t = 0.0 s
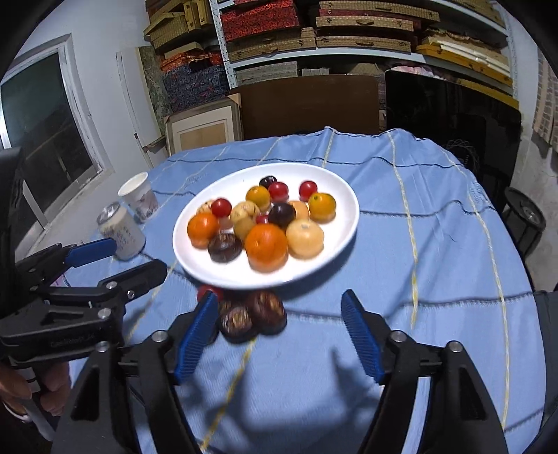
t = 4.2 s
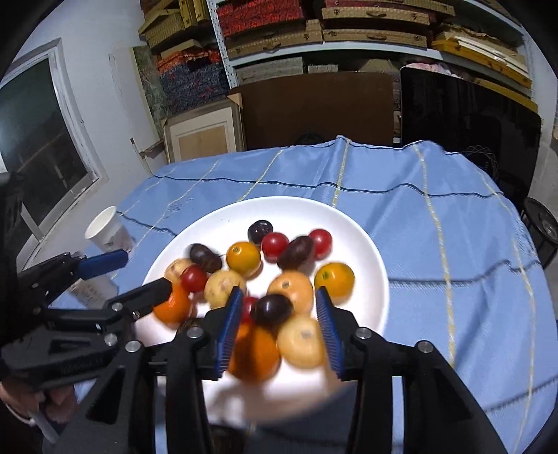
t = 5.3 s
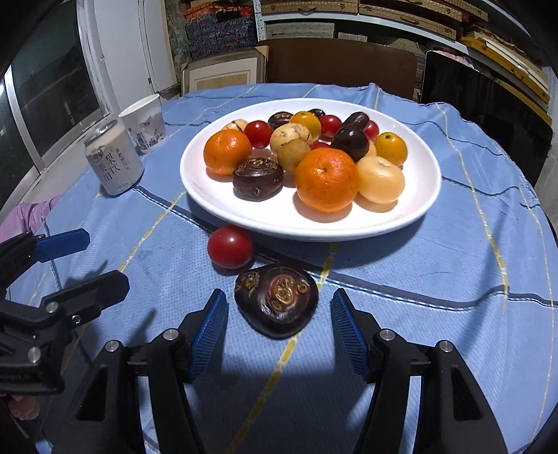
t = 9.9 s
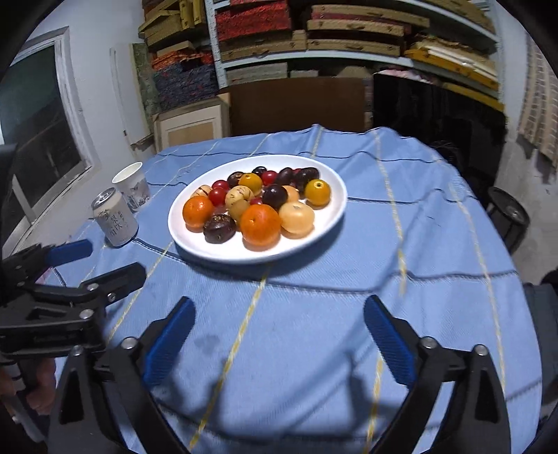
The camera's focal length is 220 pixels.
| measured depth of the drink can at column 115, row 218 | 270 mm. |
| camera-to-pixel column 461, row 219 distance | 244 mm. |
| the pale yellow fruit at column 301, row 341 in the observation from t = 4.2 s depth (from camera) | 140 mm. |
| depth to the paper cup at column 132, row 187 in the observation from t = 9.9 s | 332 mm. |
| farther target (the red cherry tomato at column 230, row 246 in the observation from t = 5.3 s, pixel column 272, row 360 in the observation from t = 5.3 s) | The red cherry tomato at column 230, row 246 in the observation from t = 5.3 s. |
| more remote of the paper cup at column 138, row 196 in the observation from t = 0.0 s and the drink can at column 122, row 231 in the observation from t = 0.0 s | The paper cup. |
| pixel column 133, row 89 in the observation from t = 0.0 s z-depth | 964 mm. |
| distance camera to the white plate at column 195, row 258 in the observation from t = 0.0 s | 263 mm. |
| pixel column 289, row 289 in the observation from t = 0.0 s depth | 230 mm. |
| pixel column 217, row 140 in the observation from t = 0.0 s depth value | 1267 mm. |
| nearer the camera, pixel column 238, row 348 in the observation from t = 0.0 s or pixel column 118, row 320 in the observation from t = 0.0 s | Pixel column 118, row 320 in the observation from t = 0.0 s. |
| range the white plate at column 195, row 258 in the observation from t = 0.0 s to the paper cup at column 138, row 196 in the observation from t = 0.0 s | 204 mm. |
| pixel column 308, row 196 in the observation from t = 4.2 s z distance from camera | 329 mm. |
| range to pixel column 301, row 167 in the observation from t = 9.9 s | 361 mm. |
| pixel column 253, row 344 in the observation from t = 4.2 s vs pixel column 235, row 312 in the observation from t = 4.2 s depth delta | 36 mm. |
